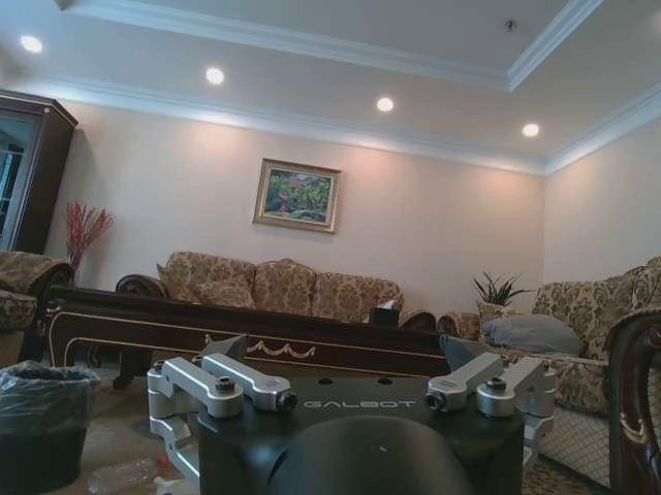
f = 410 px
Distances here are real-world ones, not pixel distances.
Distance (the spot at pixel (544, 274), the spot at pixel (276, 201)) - 2.70m
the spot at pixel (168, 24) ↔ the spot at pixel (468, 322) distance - 2.92m
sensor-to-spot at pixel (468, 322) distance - 2.51m
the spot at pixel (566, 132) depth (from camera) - 3.65m
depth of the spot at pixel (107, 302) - 1.55m
